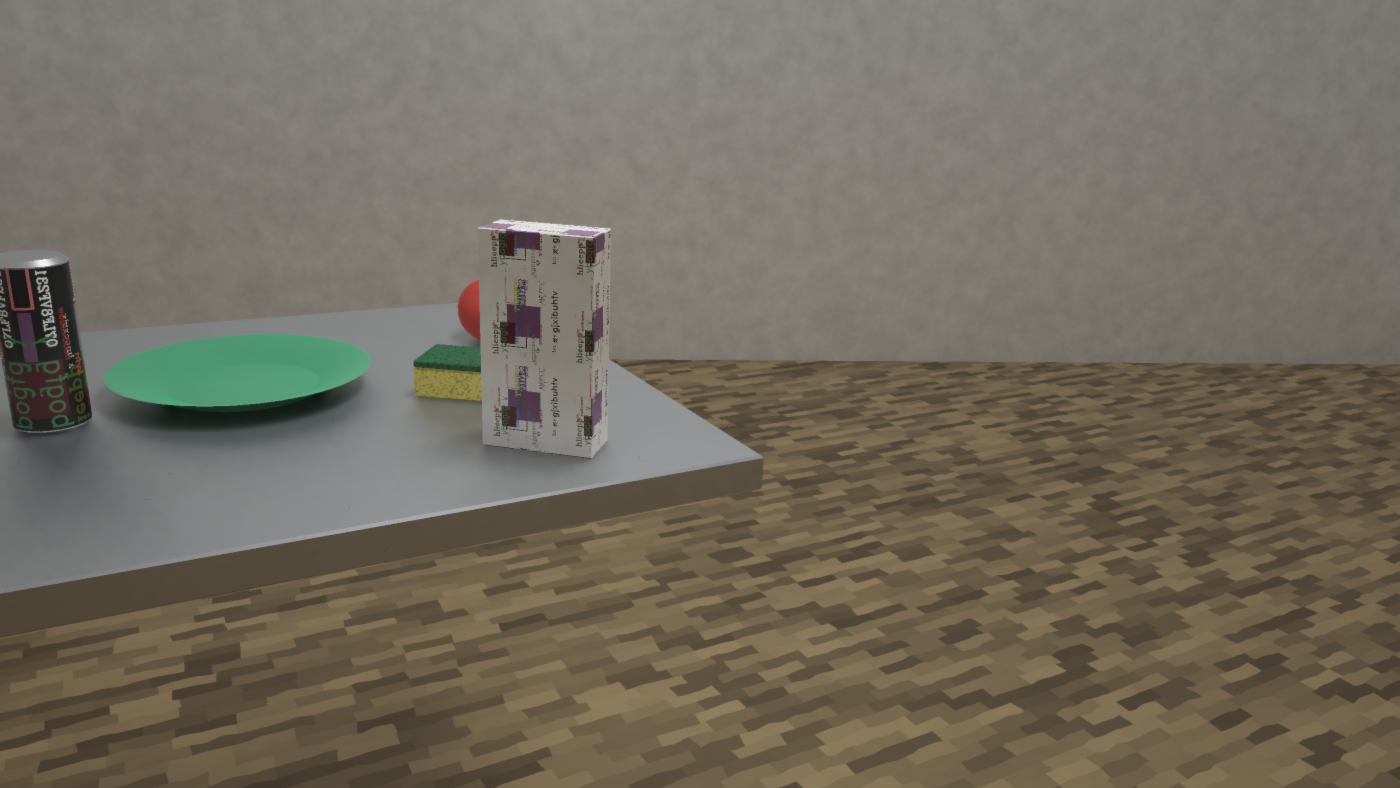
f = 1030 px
Prompt: camera to the can at 41,344 distance pls
Use millimetres.
Response: Around 764mm.

Prompt: Need to know the nearer one: the plate at 237,371 or pixel 381,171.
Response: Going with the plate at 237,371.

Prompt: Looking at this photo, is pixel 663,221 or the box at 544,336 farther from where the picture was taken?
Response: It's pixel 663,221.

Prompt: Pixel 728,561 vs pixel 134,384: is the first one nearer the camera?
Response: no

